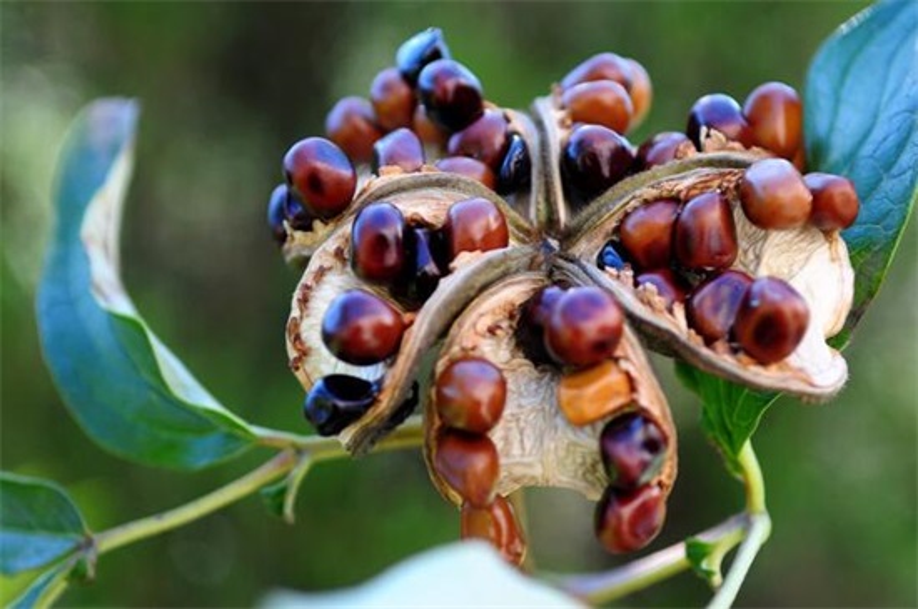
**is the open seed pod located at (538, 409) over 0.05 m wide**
No.

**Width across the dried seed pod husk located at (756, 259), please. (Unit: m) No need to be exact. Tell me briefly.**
Close to 0.02 m.

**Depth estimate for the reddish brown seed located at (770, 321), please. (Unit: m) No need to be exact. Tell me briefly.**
Somewhere near 0.17 m.

